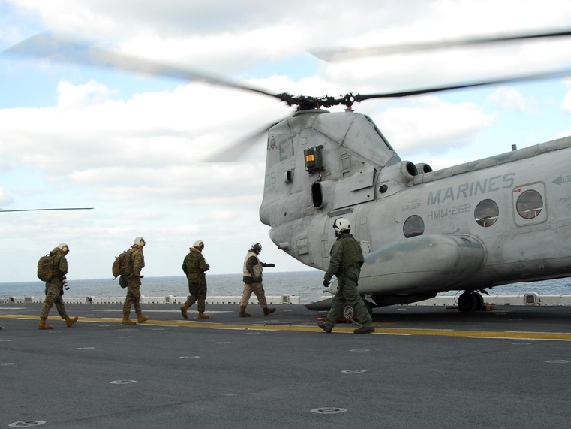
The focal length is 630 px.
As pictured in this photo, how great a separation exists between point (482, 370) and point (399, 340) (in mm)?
2991

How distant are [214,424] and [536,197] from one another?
363 inches

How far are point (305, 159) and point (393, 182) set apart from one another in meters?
2.92

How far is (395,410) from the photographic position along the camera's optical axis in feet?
15.5

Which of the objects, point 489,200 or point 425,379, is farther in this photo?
point 489,200

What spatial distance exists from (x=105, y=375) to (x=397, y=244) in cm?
754

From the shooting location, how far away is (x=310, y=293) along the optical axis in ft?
244

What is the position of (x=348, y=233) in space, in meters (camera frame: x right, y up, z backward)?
(1.12, -0.33, -11.23)

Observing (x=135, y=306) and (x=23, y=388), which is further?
(x=135, y=306)

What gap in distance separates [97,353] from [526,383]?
5.96 metres

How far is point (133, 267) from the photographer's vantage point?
49.0 ft

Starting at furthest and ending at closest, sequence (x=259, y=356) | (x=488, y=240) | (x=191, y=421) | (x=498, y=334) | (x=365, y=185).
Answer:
(x=365, y=185)
(x=488, y=240)
(x=498, y=334)
(x=259, y=356)
(x=191, y=421)

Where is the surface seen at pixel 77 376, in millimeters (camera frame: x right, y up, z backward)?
(-2305, -1798, -6864)

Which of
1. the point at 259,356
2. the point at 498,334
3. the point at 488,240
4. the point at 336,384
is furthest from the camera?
the point at 488,240

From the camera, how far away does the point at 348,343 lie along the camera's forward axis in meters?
9.10

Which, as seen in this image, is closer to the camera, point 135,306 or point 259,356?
point 259,356

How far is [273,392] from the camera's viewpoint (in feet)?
18.3

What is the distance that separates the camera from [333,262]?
10.7 meters

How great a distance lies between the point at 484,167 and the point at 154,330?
25.0 ft

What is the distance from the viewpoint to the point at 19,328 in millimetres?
14499

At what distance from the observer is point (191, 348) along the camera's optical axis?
9174 millimetres

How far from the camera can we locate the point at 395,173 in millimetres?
14589

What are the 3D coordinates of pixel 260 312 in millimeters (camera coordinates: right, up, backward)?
(-745, -2927, -18814)
